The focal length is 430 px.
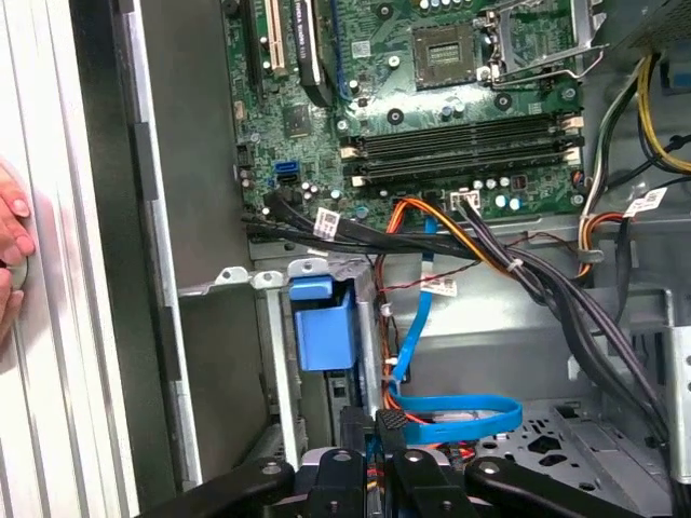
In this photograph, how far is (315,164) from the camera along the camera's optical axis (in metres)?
0.317

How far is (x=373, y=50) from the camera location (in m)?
0.307

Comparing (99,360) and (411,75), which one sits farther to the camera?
(99,360)

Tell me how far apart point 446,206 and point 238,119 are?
0.550ft

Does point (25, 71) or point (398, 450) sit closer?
point (398, 450)

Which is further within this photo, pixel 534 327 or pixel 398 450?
pixel 534 327

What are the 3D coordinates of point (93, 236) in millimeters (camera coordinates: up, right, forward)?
(23, -217, 370)

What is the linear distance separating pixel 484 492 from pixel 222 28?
34.1 centimetres

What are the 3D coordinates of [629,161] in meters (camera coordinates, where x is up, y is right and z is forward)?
(0.072, 0.201, 0.297)

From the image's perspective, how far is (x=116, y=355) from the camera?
0.579 ft

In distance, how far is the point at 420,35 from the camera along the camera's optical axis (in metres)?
0.300

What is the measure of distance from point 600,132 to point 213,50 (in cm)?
26.9

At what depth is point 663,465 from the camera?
18.9cm

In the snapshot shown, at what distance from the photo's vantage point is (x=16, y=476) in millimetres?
394

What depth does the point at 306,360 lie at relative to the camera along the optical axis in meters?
0.182

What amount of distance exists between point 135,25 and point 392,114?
7.11 inches

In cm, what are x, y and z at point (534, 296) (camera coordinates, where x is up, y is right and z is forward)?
(-1.9, 11.1, 24.7)

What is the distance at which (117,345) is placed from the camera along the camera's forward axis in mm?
176

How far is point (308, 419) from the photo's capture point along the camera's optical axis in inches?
7.47

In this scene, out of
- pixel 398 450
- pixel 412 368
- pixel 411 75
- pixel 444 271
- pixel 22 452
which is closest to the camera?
pixel 398 450

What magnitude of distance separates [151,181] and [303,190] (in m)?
0.151

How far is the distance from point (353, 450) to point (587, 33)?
0.287 metres

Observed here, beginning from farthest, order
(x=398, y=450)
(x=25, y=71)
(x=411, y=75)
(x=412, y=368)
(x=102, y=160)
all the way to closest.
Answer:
1. (x=25, y=71)
2. (x=412, y=368)
3. (x=411, y=75)
4. (x=102, y=160)
5. (x=398, y=450)
